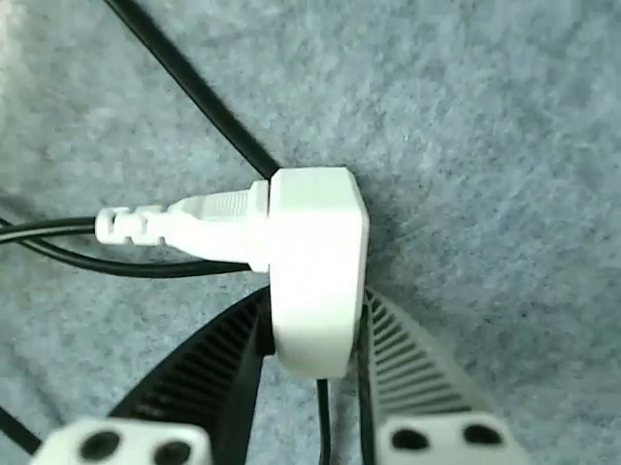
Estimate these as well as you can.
From the lens, point [502, 52] is about 9 cm away.
The camera depth at the carpet at pixel [485, 145] is 10 cm.
Point [209, 377] is at a depth of 9 cm.
The depth of point [532, 194] is 11 cm.
Point [430, 65] sits 9 cm from the camera.
The nearer to the camera, of point [171, 232] and point [404, 426], is point [404, 426].
From the viewpoint of this photo, point [525, 409] is 14 cm away.
